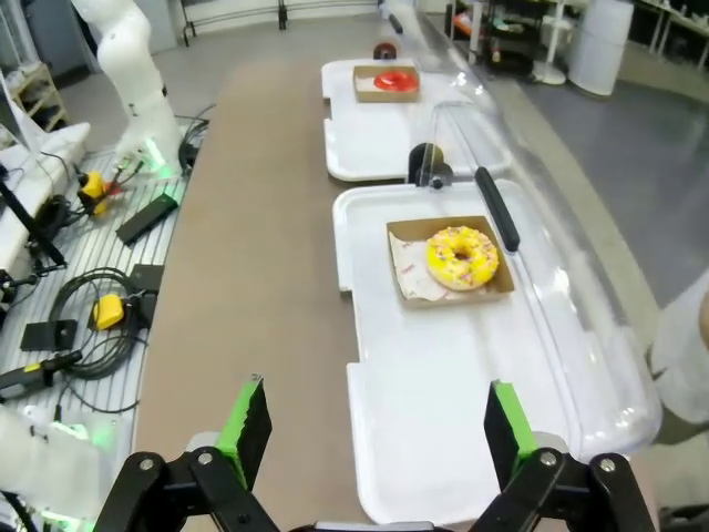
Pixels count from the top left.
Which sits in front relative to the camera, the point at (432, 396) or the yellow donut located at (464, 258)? The point at (432, 396) is nearer.
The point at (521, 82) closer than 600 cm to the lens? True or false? True.
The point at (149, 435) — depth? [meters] I'd say 0.397 m.
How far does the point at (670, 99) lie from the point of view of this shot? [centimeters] It's roughly 278.8 cm from the lens.
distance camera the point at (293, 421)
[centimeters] The camera is 41.1 cm from the point at (293, 421).
